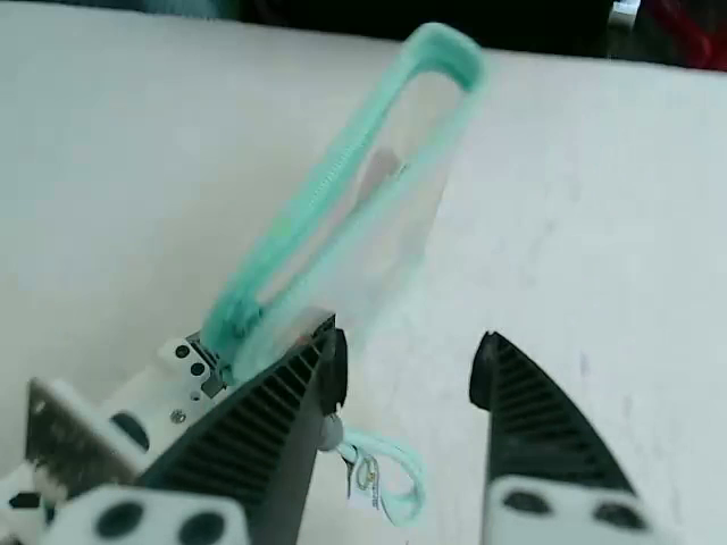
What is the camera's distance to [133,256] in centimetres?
41.3

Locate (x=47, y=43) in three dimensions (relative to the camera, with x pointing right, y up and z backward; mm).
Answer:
(-300, 214, -500)

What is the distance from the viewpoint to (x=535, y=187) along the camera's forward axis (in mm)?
393

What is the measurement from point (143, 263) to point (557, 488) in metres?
0.388

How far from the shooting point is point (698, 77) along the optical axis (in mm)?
409

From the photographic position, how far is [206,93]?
0.459 metres

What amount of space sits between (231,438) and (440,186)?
0.328 meters

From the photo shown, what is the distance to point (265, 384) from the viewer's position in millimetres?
112

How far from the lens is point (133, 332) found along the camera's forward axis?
1.281 feet

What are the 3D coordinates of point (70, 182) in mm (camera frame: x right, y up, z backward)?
(-245, 71, -444)

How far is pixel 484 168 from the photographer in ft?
1.324

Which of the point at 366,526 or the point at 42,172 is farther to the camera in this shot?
the point at 42,172

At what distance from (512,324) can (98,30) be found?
0.467 meters

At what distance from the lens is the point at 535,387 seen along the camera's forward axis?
107mm

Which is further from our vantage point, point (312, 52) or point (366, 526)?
point (312, 52)

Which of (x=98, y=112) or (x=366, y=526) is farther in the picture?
(x=98, y=112)

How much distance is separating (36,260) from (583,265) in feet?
1.396

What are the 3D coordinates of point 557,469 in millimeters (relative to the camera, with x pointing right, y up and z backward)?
(32, -33, -84)

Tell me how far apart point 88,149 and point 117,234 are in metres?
0.092

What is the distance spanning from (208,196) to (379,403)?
216 mm

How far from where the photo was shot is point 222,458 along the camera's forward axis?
89 mm
